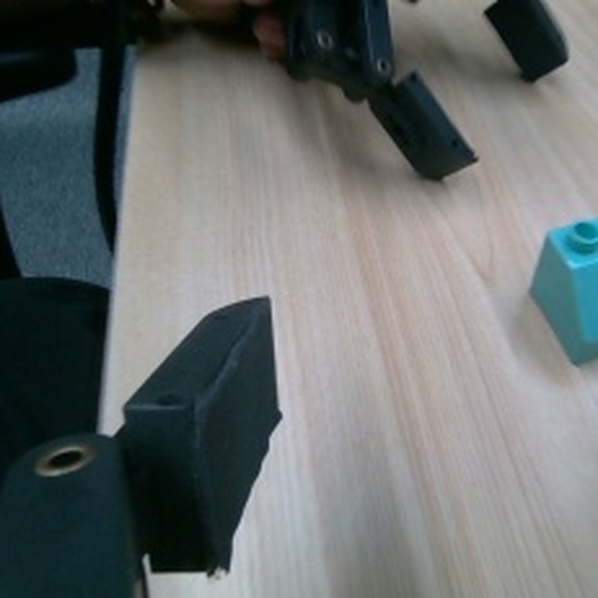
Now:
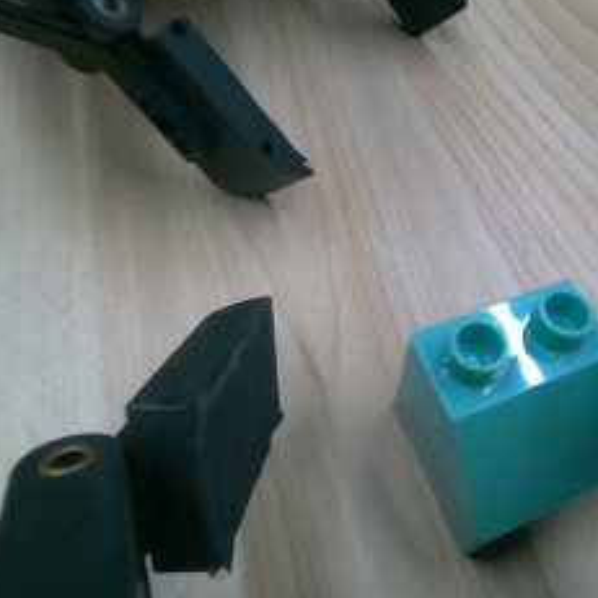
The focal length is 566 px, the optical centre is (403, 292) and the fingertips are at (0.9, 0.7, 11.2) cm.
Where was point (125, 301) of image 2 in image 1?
[368, 233]
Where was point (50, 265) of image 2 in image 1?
[322, 214]
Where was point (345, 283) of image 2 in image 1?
[495, 227]
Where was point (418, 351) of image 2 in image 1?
[552, 239]
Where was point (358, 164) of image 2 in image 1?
[497, 161]
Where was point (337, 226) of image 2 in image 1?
[487, 197]
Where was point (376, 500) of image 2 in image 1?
[522, 336]
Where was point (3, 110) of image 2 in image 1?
[279, 129]
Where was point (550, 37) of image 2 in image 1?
out of view
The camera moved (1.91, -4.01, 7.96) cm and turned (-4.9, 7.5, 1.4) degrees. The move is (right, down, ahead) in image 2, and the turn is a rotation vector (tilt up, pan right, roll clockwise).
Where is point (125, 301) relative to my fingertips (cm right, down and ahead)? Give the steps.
In image 1: (368, 233)
Lens distortion: small
With the camera's turn undone = (368, 233) rotated by (4.9, -7.5, -1.4) degrees = (290, 184)
Disparity in x = 290 - 125 = 165 px
Pixels from centre = 290 - 403 = -113 px
Depth = (focal length × move right - pixels from centre × move ahead) / disparity = (566 × 1.91 - (-113) × 7.96) / 165 = (1081.06 - (-899.48)) / 165 = 1980.54 / 165 = 12.0 cm
Right of the camera = (x - centre x) × depth / focal length = (125 - 403) × 12.0 / 566 = -5.9 cm
Down from the camera = (y - centre y) × depth / focal length = (301 - 292) × 12.0 / 566 = 0.2 cm
From the fingertips = (right, down, depth) - fingertips = (-5.9, 0.2, 12.0) - (0.9, 0.7, 11.2) = (-6.8, -0.5, 0.8) cm
Between the fingers? no
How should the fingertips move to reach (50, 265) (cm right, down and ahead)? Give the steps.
In image 1: (322, 214)
Lens distortion: small
With the camera's turn undone = (322, 214) rotated by (4.9, -7.5, -1.4) degrees = (240, 164)
Disparity in x = 240 - 50 = 190 px
Pixels from centre = 240 - 403 = -163 px
Depth = (focal length × move right - pixels from centre × move ahead) / disparity = (566 × 1.91 - (-163) × 7.96) / 190 = (1081.06 - (-1297.48)) / 190 = 2378.54 / 190 = 12.5 cm
Right of the camera = (x - centre x) × depth / focal length = (50 - 403) × 12.5 / 566 = -7.8 cm
Down from the camera = (y - centre y) × depth / focal length = (265 - 292) × 12.5 / 566 = -0.6 cm
From the fingertips = (right, down, depth) - fingertips = (-7.8, -0.6, 12.5) - (0.9, 0.7, 11.2) = (-8.7, -1.3, 1.3) cm
Between the fingers? no
